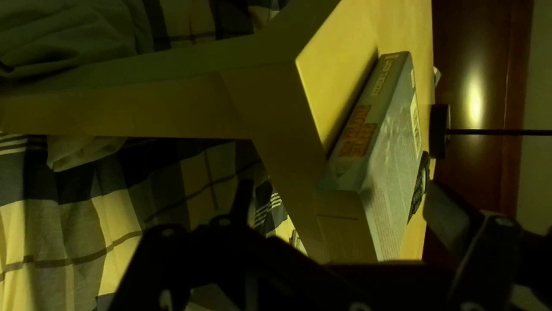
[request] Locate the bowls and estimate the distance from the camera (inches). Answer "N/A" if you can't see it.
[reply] N/A
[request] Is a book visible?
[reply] Yes
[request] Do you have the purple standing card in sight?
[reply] No
